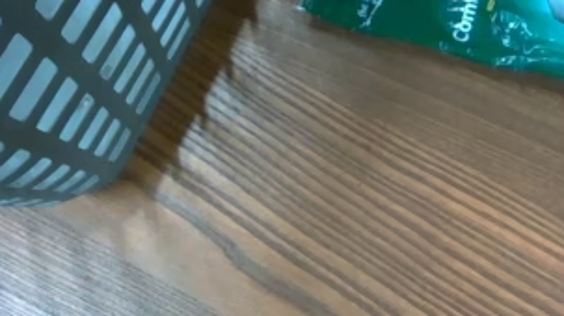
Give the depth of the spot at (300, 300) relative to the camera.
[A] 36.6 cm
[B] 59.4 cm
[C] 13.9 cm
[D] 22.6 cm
[A] 36.6 cm
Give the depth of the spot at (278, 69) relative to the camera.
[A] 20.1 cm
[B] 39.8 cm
[B] 39.8 cm
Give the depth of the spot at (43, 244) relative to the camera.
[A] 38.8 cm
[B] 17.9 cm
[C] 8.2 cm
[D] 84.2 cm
[A] 38.8 cm
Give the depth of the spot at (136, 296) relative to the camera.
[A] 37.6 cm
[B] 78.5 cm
[A] 37.6 cm
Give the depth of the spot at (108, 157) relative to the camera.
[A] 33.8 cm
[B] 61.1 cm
[A] 33.8 cm
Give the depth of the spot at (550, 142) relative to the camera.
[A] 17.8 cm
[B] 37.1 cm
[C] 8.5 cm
[B] 37.1 cm
